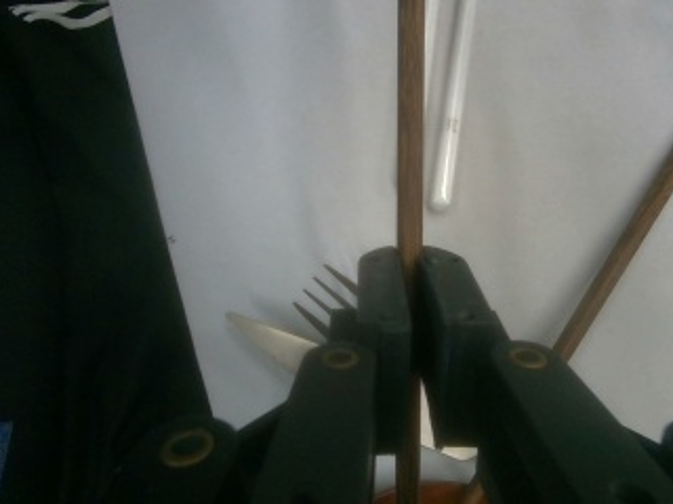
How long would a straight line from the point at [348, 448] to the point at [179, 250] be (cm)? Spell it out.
fourteen centimetres
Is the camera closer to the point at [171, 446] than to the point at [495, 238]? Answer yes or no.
yes
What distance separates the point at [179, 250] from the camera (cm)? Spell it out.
eighteen centimetres
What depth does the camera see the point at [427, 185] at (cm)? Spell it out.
eighteen centimetres
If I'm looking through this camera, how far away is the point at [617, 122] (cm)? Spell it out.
eighteen centimetres
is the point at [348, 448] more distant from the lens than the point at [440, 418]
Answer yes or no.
no
